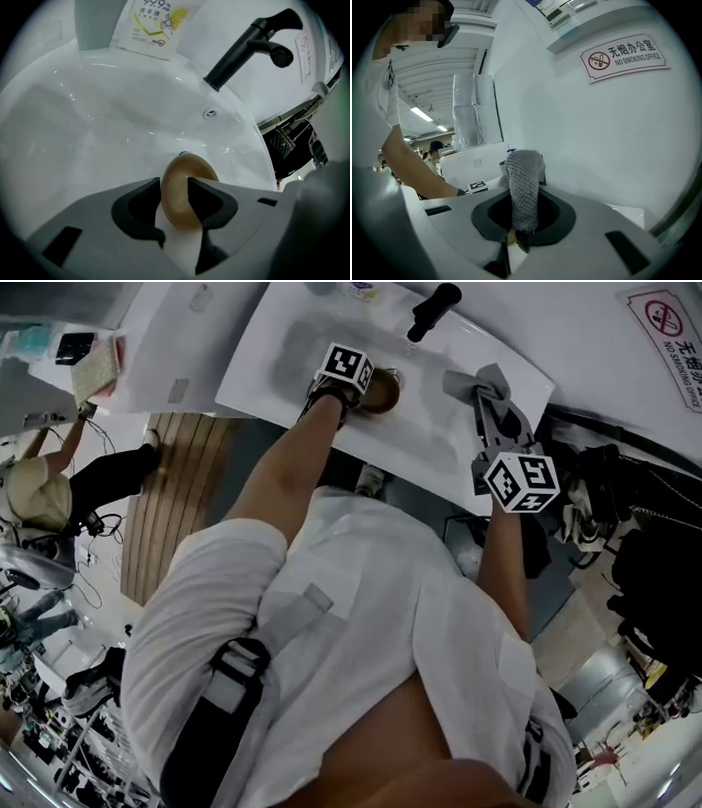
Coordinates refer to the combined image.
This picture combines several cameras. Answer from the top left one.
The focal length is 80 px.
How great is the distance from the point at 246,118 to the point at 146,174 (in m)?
0.347

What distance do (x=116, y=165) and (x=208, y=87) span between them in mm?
225

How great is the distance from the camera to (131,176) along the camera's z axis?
5.25 inches

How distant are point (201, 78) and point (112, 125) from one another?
20.3 centimetres

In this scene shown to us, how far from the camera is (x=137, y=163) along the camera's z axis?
145 mm

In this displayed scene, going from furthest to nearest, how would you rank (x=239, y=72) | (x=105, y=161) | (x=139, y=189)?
(x=239, y=72) > (x=105, y=161) > (x=139, y=189)

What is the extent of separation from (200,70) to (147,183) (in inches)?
10.11

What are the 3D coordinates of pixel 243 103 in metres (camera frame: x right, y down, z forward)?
(0.280, -0.141, 0.262)

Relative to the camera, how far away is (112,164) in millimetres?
124

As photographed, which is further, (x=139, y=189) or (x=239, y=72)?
(x=239, y=72)

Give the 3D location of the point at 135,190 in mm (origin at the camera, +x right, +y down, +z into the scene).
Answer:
(-33, 45, 61)

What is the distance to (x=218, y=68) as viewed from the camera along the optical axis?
11.9 cm

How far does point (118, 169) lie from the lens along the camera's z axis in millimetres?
126

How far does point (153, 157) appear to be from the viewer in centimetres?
16.3

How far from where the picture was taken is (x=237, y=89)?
0.228m

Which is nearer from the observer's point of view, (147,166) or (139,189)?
(139,189)

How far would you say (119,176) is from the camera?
0.407 feet
